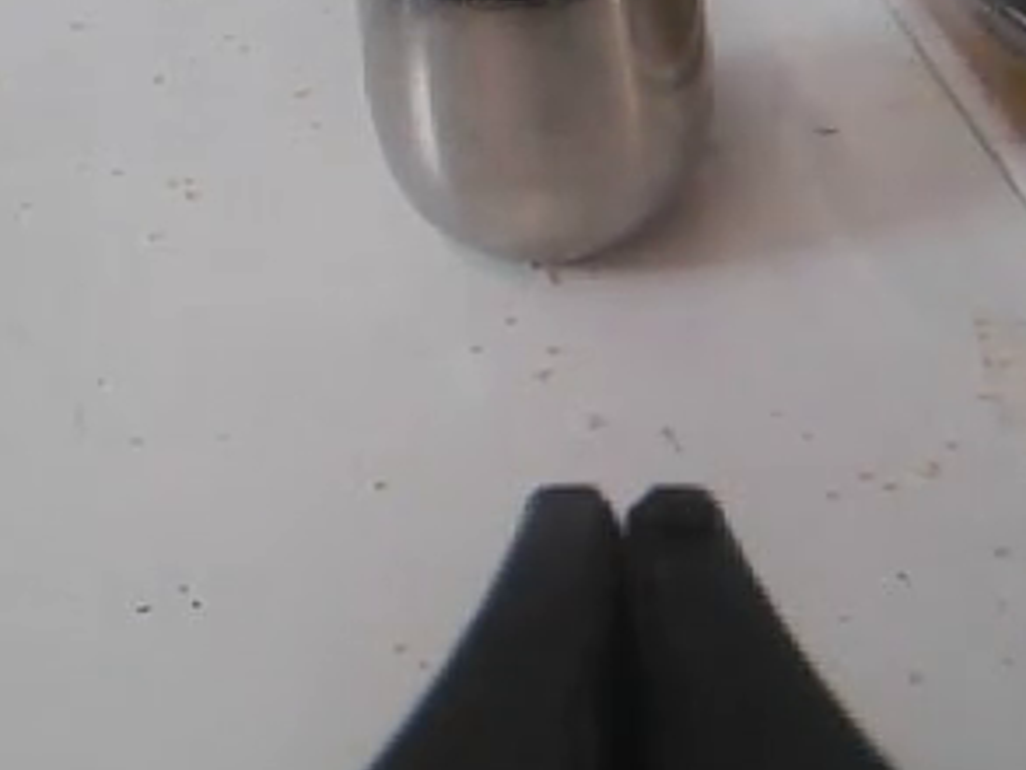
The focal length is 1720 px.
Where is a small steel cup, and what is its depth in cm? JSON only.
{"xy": [537, 54], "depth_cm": 32.3}
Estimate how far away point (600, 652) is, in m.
0.09
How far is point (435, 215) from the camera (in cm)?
36.0
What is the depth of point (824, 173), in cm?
39.1
